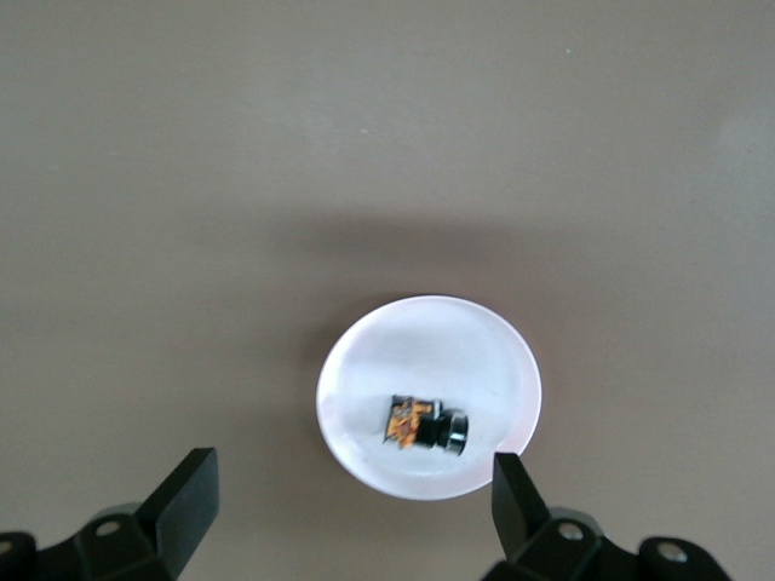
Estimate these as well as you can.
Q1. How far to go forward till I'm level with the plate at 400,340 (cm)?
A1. 23.1 cm

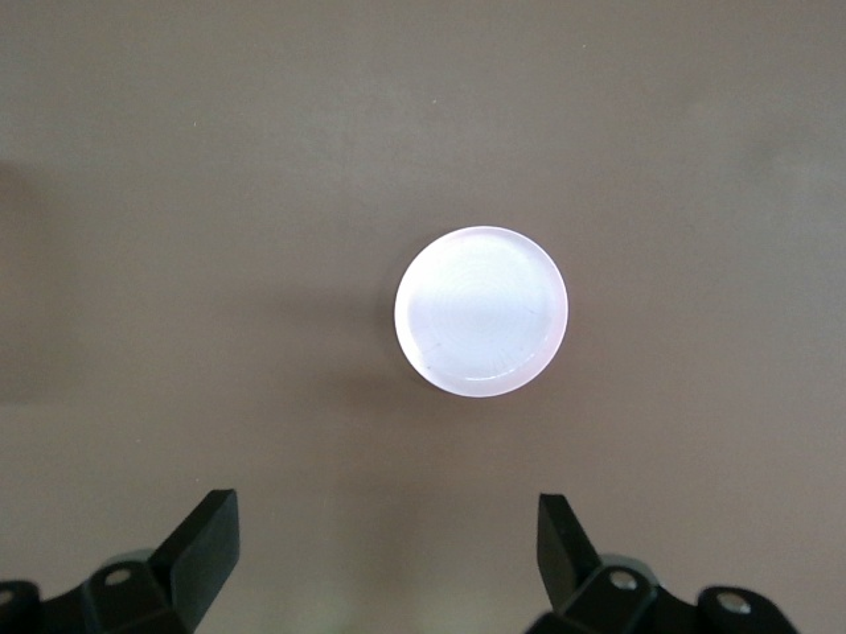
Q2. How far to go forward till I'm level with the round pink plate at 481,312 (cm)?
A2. 40.4 cm

